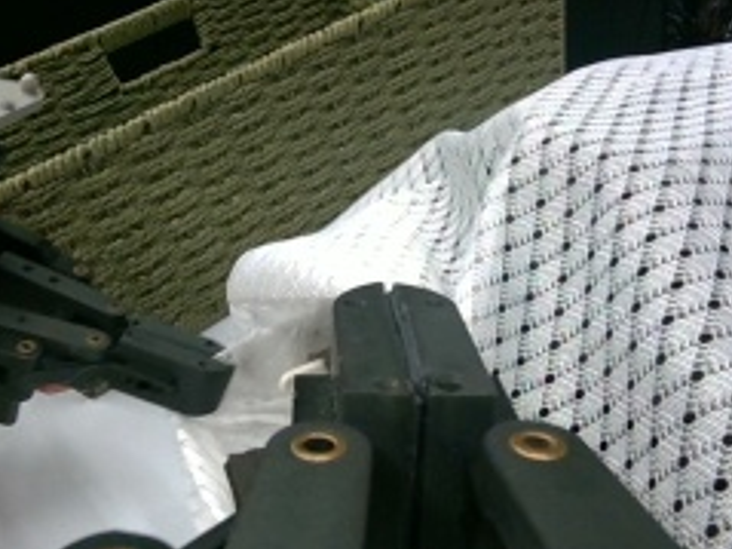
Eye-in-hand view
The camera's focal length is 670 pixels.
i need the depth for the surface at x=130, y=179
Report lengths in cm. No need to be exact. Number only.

31

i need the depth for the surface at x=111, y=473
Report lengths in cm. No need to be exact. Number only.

30

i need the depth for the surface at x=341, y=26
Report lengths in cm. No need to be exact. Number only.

35

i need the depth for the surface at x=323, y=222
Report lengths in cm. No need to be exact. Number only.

39

